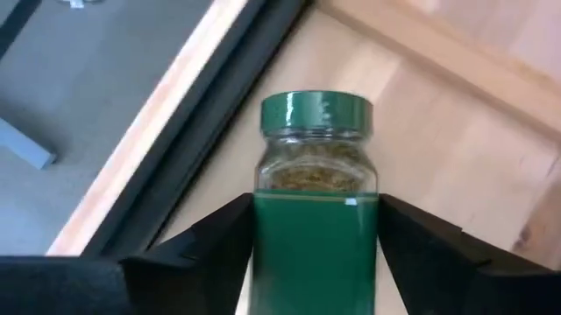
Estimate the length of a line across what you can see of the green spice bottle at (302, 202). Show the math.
Real span ≈ 3.9 cm
Edge pixels: (255, 201), (375, 205)
Span in pixels = √((375 - 255)² + (205 - 201)²) = 120 px
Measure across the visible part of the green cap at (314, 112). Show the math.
Real span ≈ 3.7 cm
Edge pixels: (261, 112), (371, 114)
Span in pixels = √((371 - 261)² + (114 - 112)²) = 110 px
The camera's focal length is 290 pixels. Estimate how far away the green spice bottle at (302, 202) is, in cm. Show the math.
Depth = focal length · real span / span in pixels = 290 · 3.9 / 120 = 9.4 cm
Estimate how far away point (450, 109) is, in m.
0.14
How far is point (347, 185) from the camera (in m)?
0.09
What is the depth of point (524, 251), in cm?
13.0
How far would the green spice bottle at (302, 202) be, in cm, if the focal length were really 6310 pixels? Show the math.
Depth = focal length · real span / span in pixels = 6310 · 3.9 / 120 = 205.1 cm
